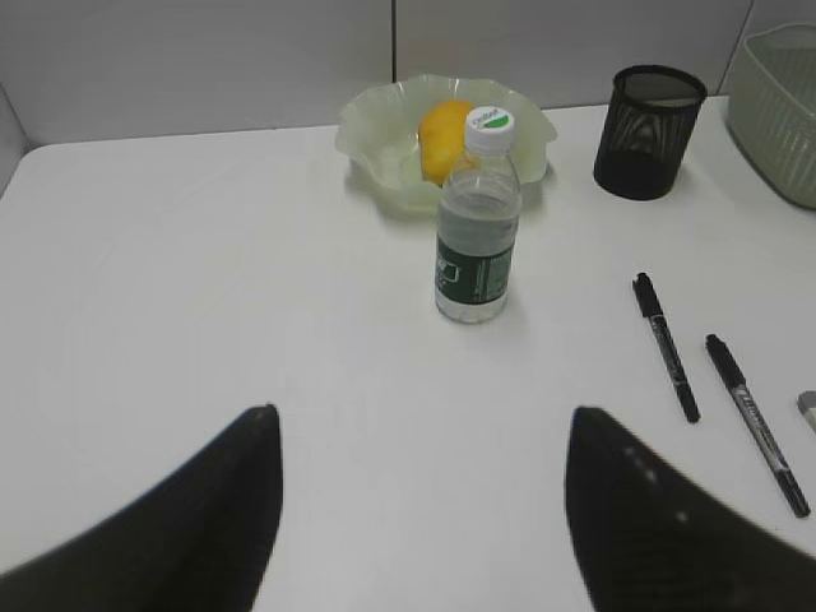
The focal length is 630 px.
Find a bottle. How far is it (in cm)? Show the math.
Location: (480, 207)
Edges: (439, 208), (517, 220)
Size in pixels = √((517 − 439)² + (220 − 208)²) = 79 px
Actual size ≈ 5.5 cm
Distance from the camera = focal length × actual size / size in pixels = 630 × 5.5 / 79 = 43.9 cm
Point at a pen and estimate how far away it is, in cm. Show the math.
Location: (732, 376)
Edges: (711, 335), (802, 517)
Size in pixels = √((802 − 711)² + (517 − 335)²) = 203 px
Actual size ≈ 14.1 cm
Distance from the camera = focal length × actual size / size in pixels = 630 × 14.1 / 203 = 43.8 cm
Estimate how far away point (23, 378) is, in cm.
46.4
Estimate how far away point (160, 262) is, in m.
0.552
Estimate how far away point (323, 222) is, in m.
0.592
